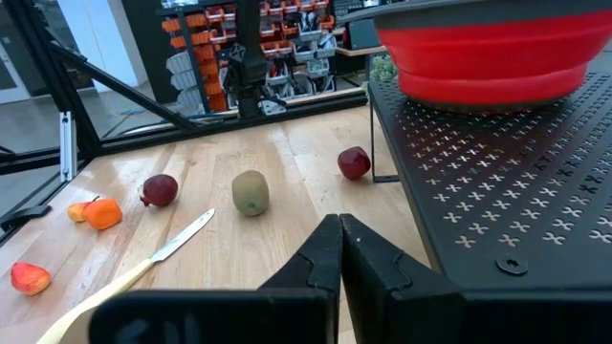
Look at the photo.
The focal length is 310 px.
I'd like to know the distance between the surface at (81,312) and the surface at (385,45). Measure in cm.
Approximately 35.2cm.
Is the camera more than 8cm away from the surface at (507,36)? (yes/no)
Yes.
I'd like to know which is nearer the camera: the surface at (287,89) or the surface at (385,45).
Looks like the surface at (385,45).
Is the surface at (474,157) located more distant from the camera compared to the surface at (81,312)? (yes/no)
No.
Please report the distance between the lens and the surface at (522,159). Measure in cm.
The depth is 17.1cm.
